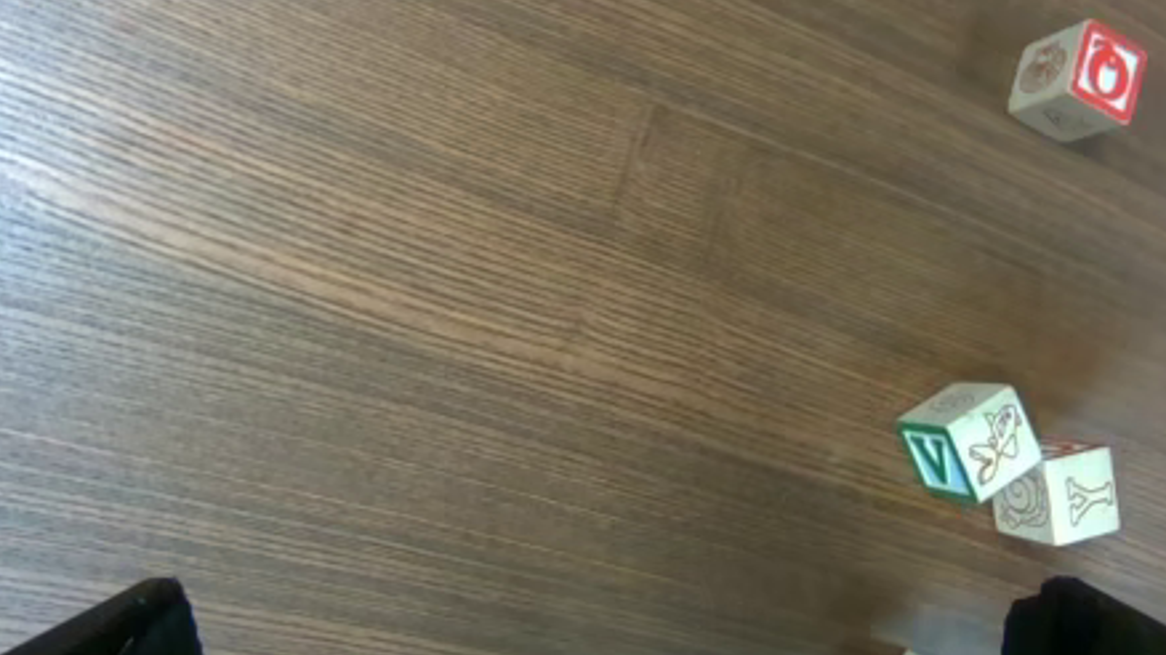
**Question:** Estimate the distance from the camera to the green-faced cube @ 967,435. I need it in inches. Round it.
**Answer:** 11 inches

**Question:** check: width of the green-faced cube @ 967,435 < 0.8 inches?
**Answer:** no

